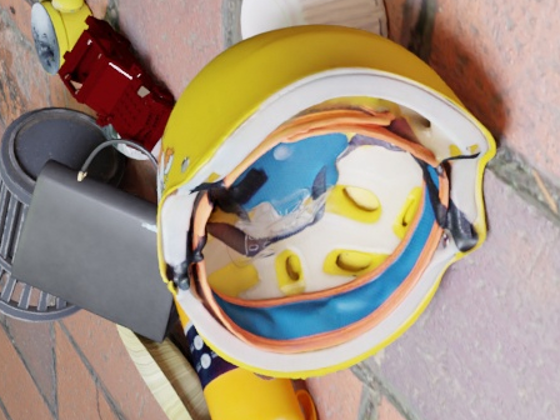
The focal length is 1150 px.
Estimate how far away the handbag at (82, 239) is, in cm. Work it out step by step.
Edge pixels: (18, 232), (173, 303)
Real size ≈ 17.0 cm
Apparent size = sqrt((173 - 18)^2 + (303 - 232)^2) = 170 px
Distance from the camera = focal length * real size / apparent size = 1150 * 17.0 / 170 = 115.0 cm
